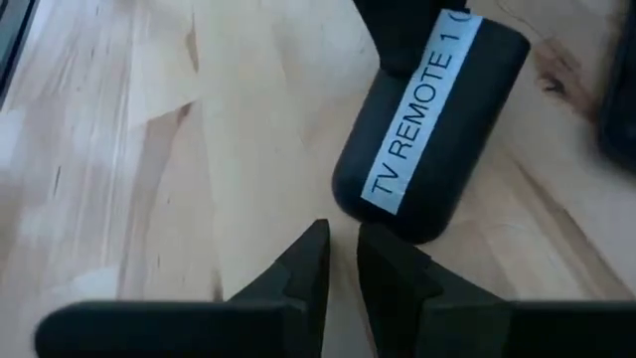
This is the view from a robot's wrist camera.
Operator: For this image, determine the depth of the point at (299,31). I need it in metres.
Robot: 0.155 metres
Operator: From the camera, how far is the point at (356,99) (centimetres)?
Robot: 12.6 centimetres
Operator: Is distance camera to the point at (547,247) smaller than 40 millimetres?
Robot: No
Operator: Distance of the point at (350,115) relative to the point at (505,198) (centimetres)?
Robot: 6.0 centimetres
